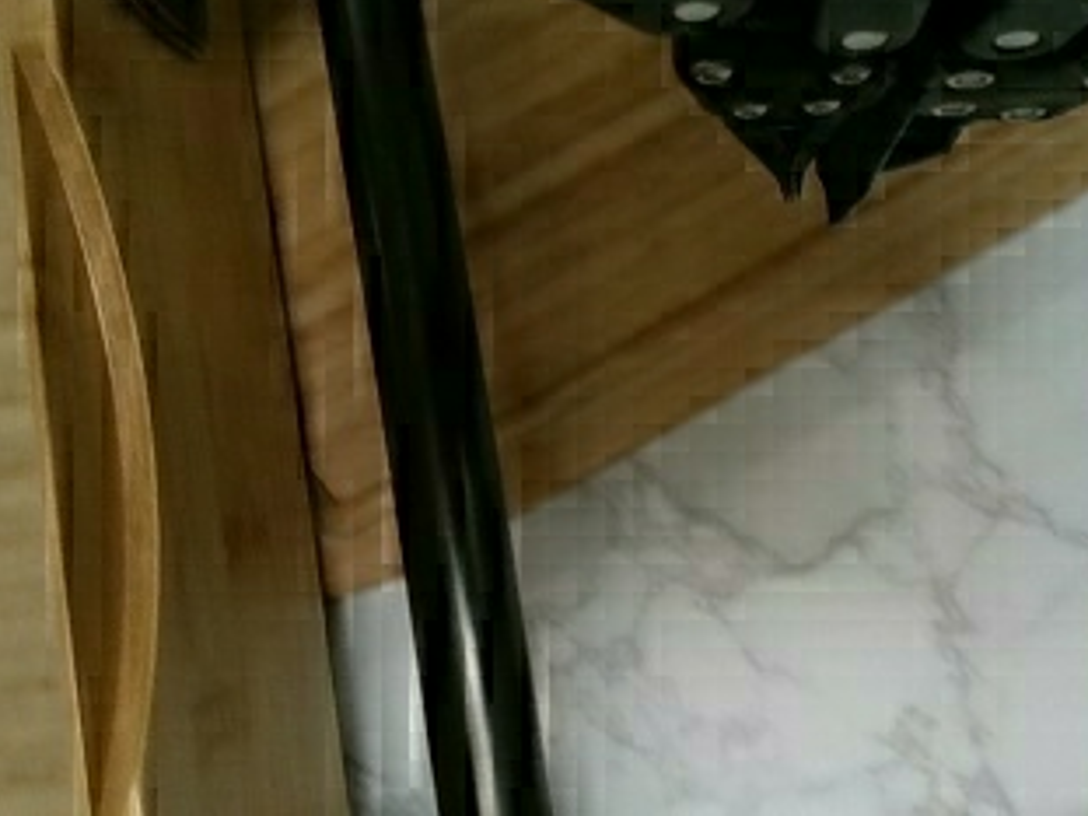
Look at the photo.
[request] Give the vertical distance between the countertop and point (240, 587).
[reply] It's 2.7 inches up.
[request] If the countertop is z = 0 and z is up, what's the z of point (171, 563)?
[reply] Its height is 3.8 inches.
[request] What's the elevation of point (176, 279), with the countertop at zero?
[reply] It's 3.2 inches up.
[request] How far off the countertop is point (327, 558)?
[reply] It's 0.6 inches up.
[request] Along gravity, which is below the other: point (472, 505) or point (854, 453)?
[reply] Point (854, 453) is lower.
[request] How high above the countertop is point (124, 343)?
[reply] It's 3.9 inches up.
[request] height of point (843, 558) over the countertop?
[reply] Its height is 0.0 inches.
